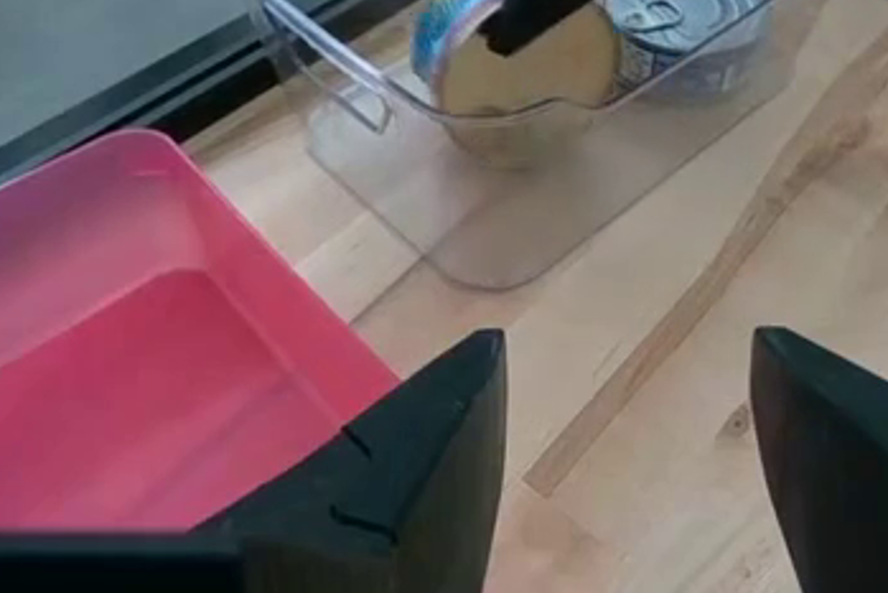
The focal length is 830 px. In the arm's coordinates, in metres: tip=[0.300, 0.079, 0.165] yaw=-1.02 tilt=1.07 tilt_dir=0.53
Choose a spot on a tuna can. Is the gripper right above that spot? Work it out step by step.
Tuna can: pixel (471, 29)
Spot straight below the gripper: below the picture
Gap right in the picture ≈ -0.042 m
Gap up in the picture ≈ 0.213 m
Picture right, in the arm's axes = (cos(yaw), sin(yaw)) = (cos(-1.02), sin(-1.02)) = (0.523, -0.852)
Picture up, in the arm's axes = (-sin(yaw), cos(yaw)) = (0.852, 0.523)
Move = gap right × picture right + gap up × picture up = -0.042 × (0.523, -0.852) + 0.213 × (0.852, 0.523) = (0.160, 0.147) m
Target = tip + move = (0.300, 0.079) + (0.160, 0.147) = (0.460, 0.226) m
Length of the move = √(0.160² + 0.147²) = 0.217 m
Lined up (within 0.02 m)? 0.217 ≥ 0.02, so no
